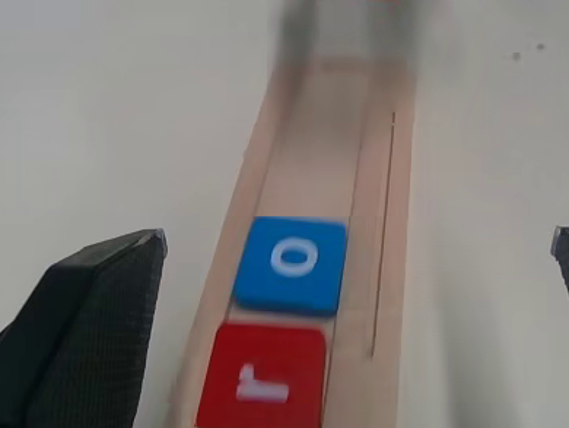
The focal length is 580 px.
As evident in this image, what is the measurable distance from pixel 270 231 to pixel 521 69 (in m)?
0.137

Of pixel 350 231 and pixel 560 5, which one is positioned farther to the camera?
pixel 560 5

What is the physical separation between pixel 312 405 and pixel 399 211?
0.076 m

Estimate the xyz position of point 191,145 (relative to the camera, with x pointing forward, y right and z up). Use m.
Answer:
(0.231, -0.036, 0.027)

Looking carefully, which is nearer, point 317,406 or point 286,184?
point 317,406

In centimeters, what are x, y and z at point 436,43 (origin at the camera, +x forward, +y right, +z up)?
(25.7, 7.0, 7.8)

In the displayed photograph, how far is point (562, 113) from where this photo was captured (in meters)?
0.224

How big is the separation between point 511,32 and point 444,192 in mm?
104

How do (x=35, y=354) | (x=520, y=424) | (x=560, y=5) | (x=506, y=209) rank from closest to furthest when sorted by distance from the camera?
(x=35, y=354) → (x=520, y=424) → (x=506, y=209) → (x=560, y=5)

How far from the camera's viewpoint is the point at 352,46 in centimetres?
26.0

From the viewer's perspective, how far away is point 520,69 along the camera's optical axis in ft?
0.793

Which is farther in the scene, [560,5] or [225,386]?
[560,5]

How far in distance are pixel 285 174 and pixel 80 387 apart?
0.151m

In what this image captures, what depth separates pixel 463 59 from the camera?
24.9 cm

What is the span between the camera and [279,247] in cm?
18.7

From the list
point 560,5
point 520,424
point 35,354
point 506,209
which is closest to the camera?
point 35,354

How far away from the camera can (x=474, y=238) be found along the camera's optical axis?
0.189m

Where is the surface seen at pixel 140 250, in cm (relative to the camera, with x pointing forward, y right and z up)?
(9.3, -2.3, -0.6)

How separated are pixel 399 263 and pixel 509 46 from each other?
0.129 m

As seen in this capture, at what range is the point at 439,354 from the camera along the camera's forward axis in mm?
167

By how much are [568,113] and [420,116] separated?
0.059 meters

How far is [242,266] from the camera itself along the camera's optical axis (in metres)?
0.184

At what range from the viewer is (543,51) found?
0.812 ft
